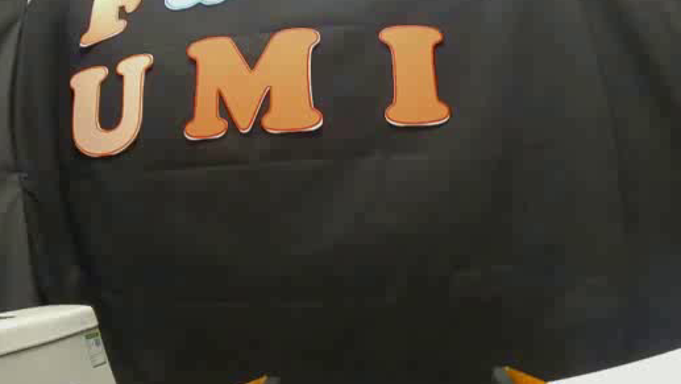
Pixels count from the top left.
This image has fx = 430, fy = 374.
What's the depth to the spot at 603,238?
99.2 cm, roughly.
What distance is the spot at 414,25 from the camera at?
The depth is 111.3 cm.
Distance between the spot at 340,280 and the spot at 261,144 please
That's roughly 44.9 cm.
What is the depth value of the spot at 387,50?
That's 111.3 cm.
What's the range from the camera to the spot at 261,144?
Somewhere near 111.6 cm.
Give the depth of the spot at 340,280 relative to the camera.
It's 106.0 cm away.
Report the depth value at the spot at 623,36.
Depth: 96.2 cm.
